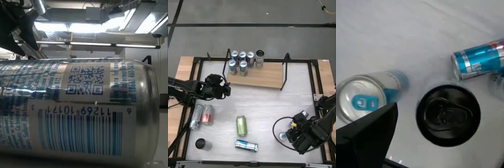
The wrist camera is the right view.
i need the depth for the upright dark-topped can near (x=449, y=113)
No need to be exact. Use a full sentence.
The picture puts the upright dark-topped can near (x=449, y=113) at a depth of 128 millimetres.

The upright dark-topped can near (x=449, y=113) — how wide is it in reality? No need to be exact. Use a full sentence.
Side to side, the width of the upright dark-topped can near (x=449, y=113) is about 54 millimetres.

Any idea how far the upright dark-topped can near (x=449, y=113) is from the silver-topped upright can near (x=360, y=101)? No need to be exact. Use a full sentence.
As the crow flies, the upright dark-topped can near (x=449, y=113) to the silver-topped upright can near (x=360, y=101) is 90 millimetres.

